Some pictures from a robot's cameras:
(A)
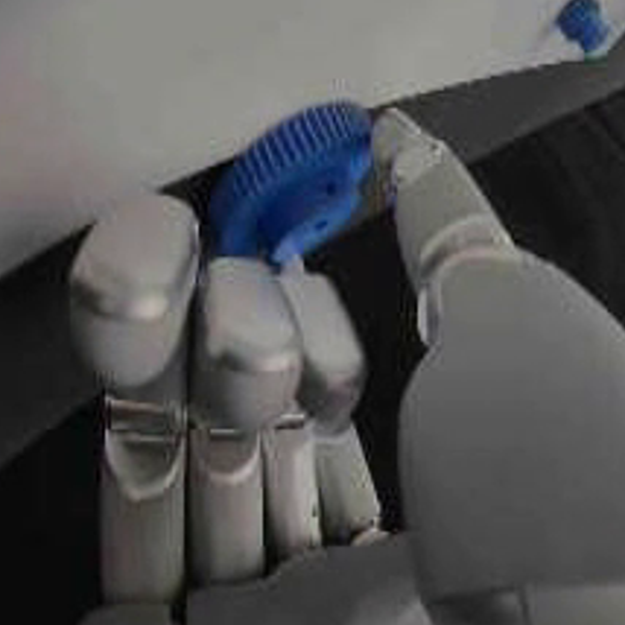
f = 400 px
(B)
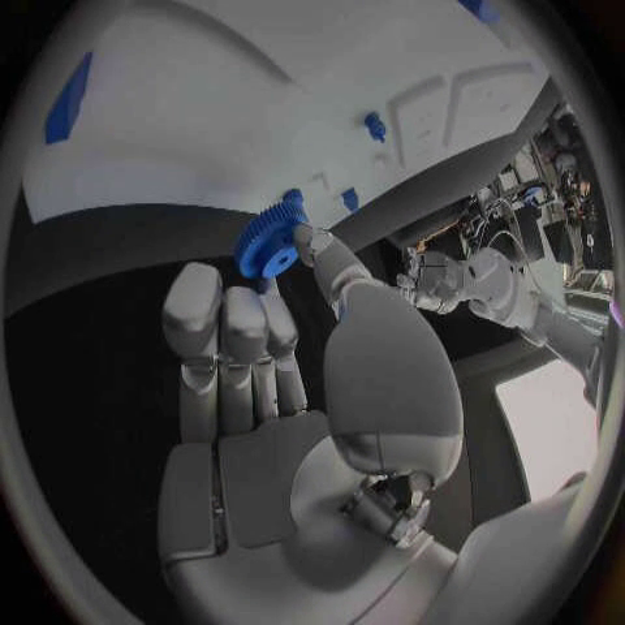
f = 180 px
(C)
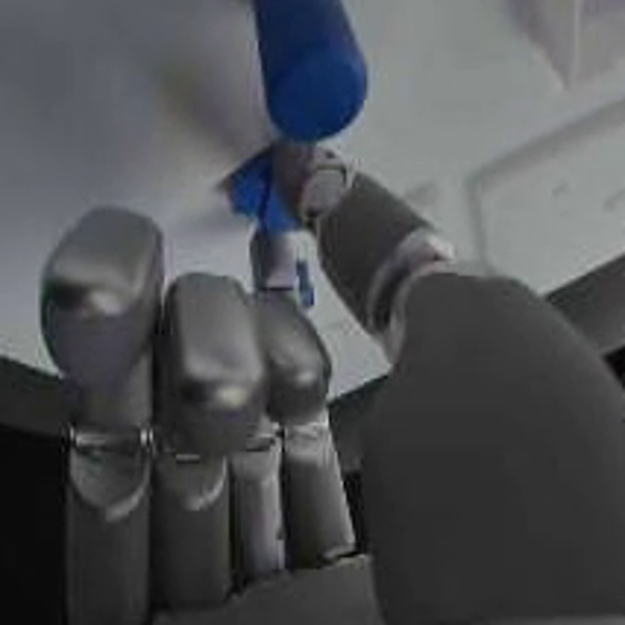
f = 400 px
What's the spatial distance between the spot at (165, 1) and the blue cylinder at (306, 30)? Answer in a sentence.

Between the spot at (165, 1) and the blue cylinder at (306, 30), the distance is 4.3 cm.

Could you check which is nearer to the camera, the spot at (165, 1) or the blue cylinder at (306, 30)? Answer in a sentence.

Of the spot at (165, 1) and the blue cylinder at (306, 30), the one in front from the camera's view is the blue cylinder at (306, 30).

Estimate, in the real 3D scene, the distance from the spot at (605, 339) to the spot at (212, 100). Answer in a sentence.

The distance from the spot at (605, 339) to the spot at (212, 100) is 54.2 cm.

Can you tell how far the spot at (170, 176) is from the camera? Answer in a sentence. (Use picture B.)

The estimated depth of the spot at (170, 176) from the camera is 8.6 cm.

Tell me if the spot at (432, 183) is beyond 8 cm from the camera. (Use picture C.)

Yes.

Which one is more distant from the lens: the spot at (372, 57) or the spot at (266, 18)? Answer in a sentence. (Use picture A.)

Of the two, the spot at (372, 57) and the spot at (266, 18), the farther is the spot at (372, 57).

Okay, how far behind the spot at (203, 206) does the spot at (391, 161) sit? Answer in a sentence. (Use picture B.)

Compared with the spot at (203, 206), the spot at (391, 161) is farther from the lens by 3.3 cm.

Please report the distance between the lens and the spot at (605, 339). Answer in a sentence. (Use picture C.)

Relative to the camera, the spot at (605, 339) sits at a depth of 43.4 cm.

